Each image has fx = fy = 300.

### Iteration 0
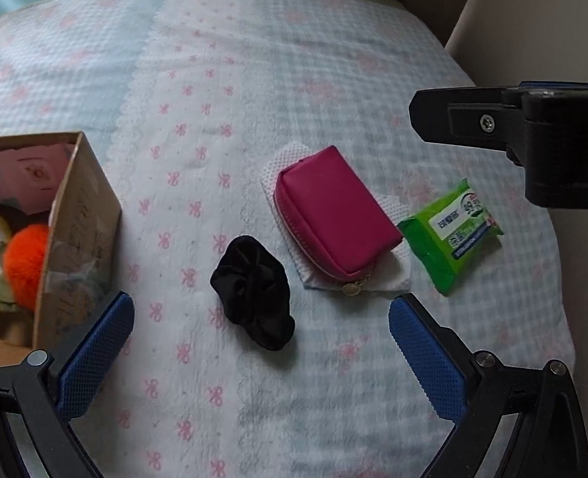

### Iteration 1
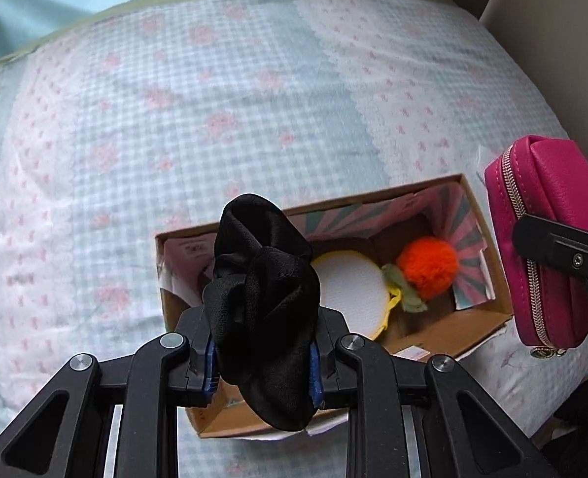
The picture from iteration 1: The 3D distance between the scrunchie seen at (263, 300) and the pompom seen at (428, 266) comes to 26.4 centimeters.
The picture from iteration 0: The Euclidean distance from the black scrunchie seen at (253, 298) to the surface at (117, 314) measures 10.7 centimeters.
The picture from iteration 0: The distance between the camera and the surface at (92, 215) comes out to 17.7 centimeters.
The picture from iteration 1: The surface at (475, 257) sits 29.5 centimeters from the camera.
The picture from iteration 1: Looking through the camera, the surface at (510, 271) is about 11.7 centimeters away.
